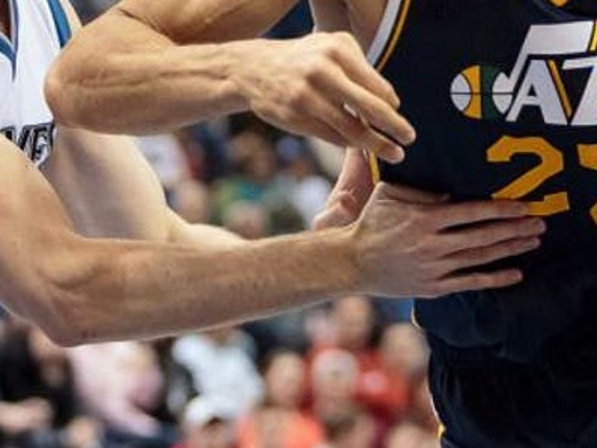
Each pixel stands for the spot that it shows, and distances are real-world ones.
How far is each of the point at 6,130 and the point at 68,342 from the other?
1.38ft

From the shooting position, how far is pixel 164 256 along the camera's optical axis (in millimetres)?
3733

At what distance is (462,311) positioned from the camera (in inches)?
161

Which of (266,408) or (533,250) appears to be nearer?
(533,250)

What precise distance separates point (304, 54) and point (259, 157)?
8.73 m

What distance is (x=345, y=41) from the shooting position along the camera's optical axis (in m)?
3.33

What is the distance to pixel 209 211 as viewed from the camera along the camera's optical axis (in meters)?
11.7

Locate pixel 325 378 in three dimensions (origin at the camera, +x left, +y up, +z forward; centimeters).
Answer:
(-12, -68, 1041)

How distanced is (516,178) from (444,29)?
279 mm

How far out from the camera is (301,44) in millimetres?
3363

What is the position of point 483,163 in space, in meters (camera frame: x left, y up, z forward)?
(-0.31, 0.10, 3.93)

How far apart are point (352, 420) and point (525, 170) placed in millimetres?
6346

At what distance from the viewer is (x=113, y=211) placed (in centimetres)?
426

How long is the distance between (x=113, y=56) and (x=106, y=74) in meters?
0.03

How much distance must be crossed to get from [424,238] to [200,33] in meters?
0.49

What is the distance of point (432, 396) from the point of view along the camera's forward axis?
435 centimetres

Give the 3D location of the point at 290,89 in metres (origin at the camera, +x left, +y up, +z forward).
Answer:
(0.01, 0.19, 3.32)

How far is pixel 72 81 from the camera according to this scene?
371cm

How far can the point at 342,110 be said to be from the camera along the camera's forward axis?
3320 millimetres

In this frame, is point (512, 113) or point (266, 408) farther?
point (266, 408)
